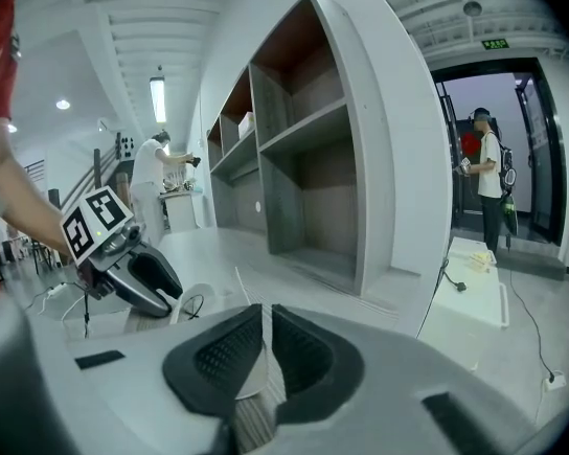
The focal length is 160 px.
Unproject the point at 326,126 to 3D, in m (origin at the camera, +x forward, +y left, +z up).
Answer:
(0.247, -0.077, 0.176)

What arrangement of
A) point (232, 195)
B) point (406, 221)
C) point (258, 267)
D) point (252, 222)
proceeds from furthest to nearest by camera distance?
1. point (232, 195)
2. point (252, 222)
3. point (258, 267)
4. point (406, 221)

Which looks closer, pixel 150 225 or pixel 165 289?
pixel 165 289

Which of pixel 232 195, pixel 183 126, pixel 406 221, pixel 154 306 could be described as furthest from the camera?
pixel 183 126

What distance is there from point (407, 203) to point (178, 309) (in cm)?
41.6

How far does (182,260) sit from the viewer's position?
39.9 cm

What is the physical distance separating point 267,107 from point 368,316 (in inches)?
19.64

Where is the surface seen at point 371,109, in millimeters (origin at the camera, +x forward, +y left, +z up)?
(197, -139, 180)

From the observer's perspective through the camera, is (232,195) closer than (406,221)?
No

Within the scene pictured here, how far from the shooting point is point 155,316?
166 mm

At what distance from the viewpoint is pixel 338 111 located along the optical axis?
19.5 cm

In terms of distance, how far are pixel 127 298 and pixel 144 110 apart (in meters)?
3.778

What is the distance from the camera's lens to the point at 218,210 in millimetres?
908

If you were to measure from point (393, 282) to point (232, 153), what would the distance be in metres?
0.613

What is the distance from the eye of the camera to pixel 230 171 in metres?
0.831

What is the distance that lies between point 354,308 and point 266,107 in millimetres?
484

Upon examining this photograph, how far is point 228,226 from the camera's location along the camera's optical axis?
92.6 centimetres

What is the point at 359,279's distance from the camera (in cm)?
21.7

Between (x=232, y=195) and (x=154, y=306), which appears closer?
(x=154, y=306)

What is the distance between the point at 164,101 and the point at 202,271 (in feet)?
9.634

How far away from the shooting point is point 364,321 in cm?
17.1

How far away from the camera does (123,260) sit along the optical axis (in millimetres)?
153

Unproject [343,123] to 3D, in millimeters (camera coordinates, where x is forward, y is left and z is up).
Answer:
(237, -104, 175)
